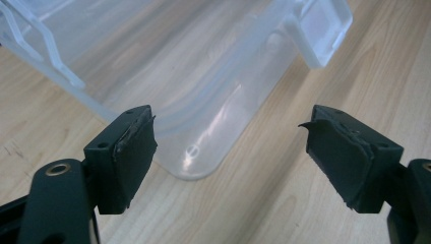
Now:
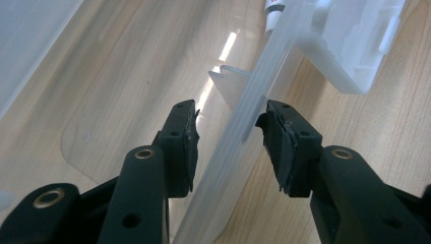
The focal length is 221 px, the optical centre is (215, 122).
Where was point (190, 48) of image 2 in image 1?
[211, 51]
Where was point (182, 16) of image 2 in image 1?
[209, 32]
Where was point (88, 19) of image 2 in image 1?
[138, 23]
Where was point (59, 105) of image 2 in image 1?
[99, 73]
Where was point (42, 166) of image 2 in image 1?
[71, 113]
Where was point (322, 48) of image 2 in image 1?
[299, 28]
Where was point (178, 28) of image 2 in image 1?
[205, 38]
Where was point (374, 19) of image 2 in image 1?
[333, 34]
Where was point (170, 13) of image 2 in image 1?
[201, 29]
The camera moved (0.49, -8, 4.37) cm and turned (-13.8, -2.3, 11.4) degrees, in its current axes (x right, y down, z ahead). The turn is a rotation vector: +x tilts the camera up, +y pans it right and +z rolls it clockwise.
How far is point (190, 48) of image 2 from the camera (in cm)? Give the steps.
Match in image 1: (211, 51)
Lens distortion: small
Corrected for the turn = (211, 51) rotated by (13.8, 2.3, -11.4) degrees = (199, -12)
Shift in y = -12 − 48 = -60 px
Pixels from centre = -12 − 122 = -134 px
Depth = (focal length × move down − pixels from centre × move ahead) / shift = (221 × (-8) − (-134) × 4.37) / (-60) = (-1768 − (-585.58)) / (-60) = -1182.42 / (-60) = 19.7 cm
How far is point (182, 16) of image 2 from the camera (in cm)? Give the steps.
Match in image 1: (209, 32)
Lens distortion: small
Corrected for the turn = (209, 32) rotated by (13.8, 2.3, -11.4) degrees = (192, -35)
Shift in y = -35 − 16 = -51 px
Pixels from centre = -35 − 122 = -157 px
Depth = (focal length × move down − pixels from centre × move ahead) / shift = (221 × (-8) − (-157) × 4.37) / (-51) = (-1768 − (-686.09)) / (-51) = -1081.91 / (-51) = 21.2 cm
